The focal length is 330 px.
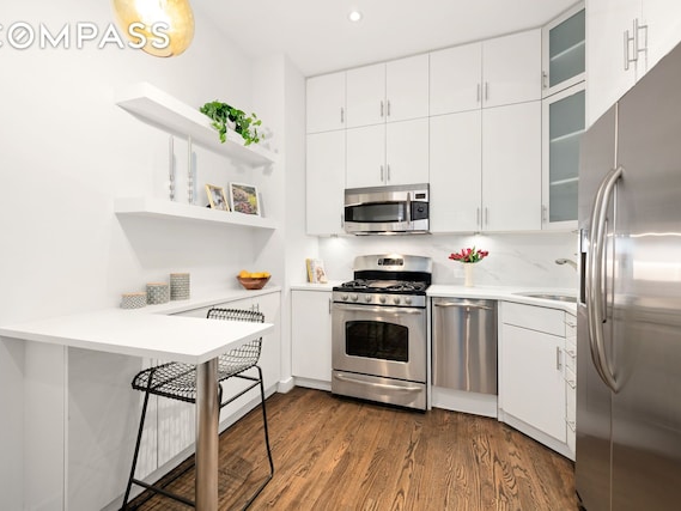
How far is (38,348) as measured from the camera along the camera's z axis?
4.41 feet

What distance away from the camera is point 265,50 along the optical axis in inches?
116

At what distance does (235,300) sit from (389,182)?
66.8 inches

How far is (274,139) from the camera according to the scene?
9.80ft

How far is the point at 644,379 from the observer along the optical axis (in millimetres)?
976

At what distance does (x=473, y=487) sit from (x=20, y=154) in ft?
8.65

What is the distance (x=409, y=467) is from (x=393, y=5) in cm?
302

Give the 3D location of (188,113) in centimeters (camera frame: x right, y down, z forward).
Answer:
(-93, -88, 205)

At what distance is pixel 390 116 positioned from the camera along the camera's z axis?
119 inches

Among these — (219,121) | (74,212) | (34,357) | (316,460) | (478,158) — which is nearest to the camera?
(34,357)

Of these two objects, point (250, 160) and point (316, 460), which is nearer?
point (316, 460)

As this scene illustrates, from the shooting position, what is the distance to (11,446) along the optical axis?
135 cm

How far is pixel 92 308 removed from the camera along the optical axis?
171cm

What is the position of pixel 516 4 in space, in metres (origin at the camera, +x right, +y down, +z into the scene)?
(1.24, -1.78, 2.37)

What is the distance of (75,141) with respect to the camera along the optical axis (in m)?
1.64

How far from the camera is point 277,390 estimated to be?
2.90 m

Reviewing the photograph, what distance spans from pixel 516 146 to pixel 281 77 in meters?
2.07

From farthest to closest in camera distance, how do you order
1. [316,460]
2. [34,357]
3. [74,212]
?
[316,460], [74,212], [34,357]

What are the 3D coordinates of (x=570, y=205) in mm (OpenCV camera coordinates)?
(1635, -358, 2384)

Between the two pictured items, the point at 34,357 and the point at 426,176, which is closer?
the point at 34,357

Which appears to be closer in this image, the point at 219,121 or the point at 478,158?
the point at 219,121

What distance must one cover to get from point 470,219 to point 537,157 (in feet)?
2.19

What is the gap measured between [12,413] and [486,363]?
8.60 ft
